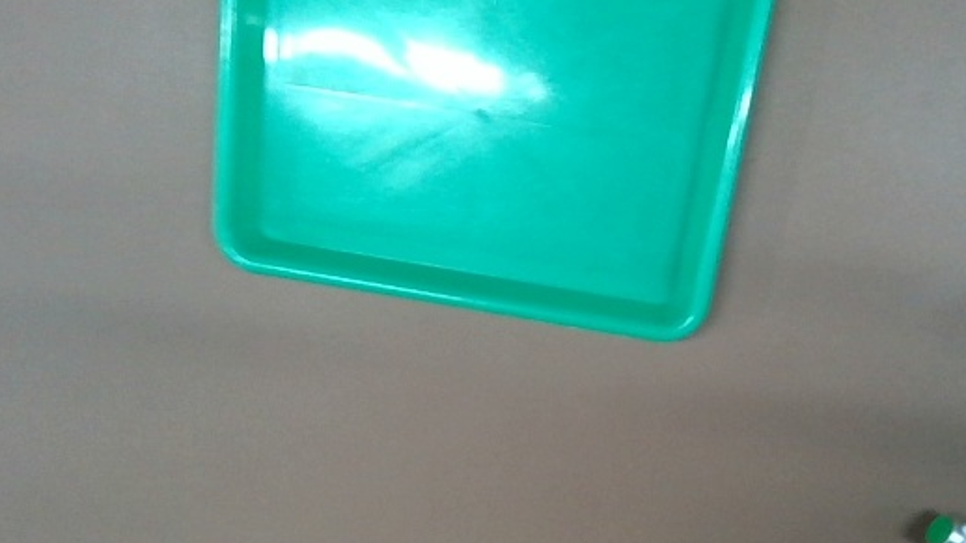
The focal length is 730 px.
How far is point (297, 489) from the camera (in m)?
0.558
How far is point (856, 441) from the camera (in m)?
0.521
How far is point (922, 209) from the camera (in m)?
0.476
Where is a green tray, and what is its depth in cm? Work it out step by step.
Pixel: (485, 94)
Endpoints: (221, 58), (742, 141)
Size in the image = √((742 − 221)² + (141 − 58)²) = 528 px
Actual size ≈ 33.4 cm
Distance = focal length × actual size ÷ size in the image = 730 × 33.4 ÷ 528 = 46.2 cm
